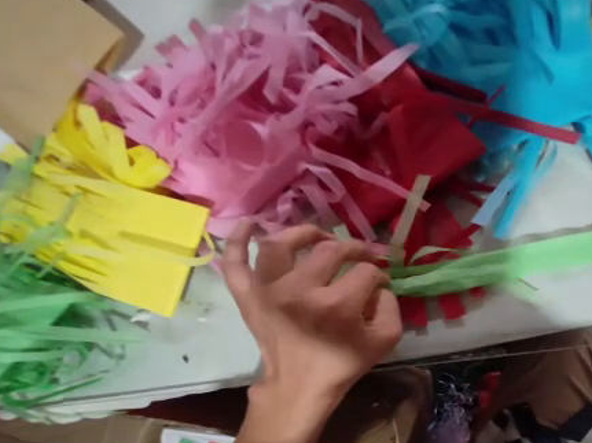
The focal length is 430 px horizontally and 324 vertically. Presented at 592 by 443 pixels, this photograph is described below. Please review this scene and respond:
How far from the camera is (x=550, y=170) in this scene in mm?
306

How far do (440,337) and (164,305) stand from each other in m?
0.232

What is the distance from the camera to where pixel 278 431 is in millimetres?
252

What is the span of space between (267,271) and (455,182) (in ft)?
0.564

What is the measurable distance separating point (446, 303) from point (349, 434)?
0.314 m

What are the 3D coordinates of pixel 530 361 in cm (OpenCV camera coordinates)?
(30.1, 23.0, 48.2)

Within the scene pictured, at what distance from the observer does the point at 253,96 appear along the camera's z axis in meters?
0.359

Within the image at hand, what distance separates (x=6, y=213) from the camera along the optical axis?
508 millimetres

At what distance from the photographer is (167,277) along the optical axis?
392 millimetres

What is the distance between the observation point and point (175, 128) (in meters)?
0.404

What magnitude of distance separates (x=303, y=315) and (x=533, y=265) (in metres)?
0.175

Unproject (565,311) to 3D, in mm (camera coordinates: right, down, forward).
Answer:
(190, 78, 268)

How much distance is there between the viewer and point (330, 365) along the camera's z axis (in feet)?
0.823

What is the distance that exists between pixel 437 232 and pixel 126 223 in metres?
0.251

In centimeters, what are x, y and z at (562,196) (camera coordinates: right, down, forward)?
(19.1, -3.0, 29.8)

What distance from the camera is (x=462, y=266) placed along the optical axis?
297mm

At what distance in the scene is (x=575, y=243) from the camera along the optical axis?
27.9 centimetres
